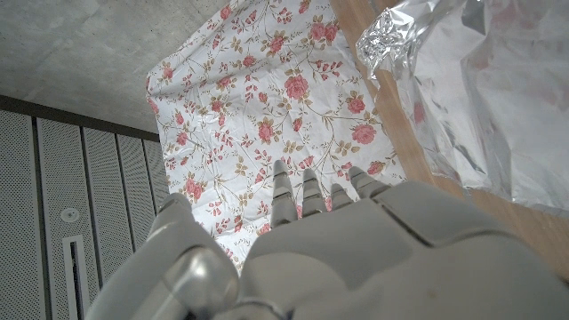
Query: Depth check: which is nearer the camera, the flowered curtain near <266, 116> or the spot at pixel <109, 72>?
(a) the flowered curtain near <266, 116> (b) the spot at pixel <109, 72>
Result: (a)
